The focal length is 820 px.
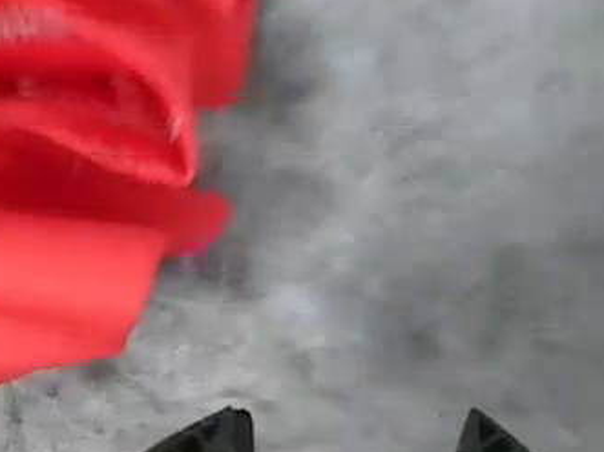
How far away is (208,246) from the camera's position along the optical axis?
0.174 metres

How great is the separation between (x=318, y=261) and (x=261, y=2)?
5.6 cm

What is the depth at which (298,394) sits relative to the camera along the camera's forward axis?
17.2 centimetres

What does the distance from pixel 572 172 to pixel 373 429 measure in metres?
0.070

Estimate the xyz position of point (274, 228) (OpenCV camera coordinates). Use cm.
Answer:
(-0.6, 0.1, 17.5)

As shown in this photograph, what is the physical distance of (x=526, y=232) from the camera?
17.7cm

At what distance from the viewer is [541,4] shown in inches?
7.15

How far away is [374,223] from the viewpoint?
17.6 centimetres

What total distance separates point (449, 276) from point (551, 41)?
0.181ft

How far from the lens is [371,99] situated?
178mm

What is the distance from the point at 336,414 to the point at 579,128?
8.1 centimetres

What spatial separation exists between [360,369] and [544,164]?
0.059 m

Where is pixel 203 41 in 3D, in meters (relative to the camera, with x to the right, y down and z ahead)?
(-0.020, -0.037, 0.170)

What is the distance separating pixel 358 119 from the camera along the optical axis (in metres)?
0.178

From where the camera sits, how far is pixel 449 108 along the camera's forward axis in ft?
0.586

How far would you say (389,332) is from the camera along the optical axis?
0.571 ft

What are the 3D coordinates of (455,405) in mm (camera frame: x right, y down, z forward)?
(33, 38, 173)
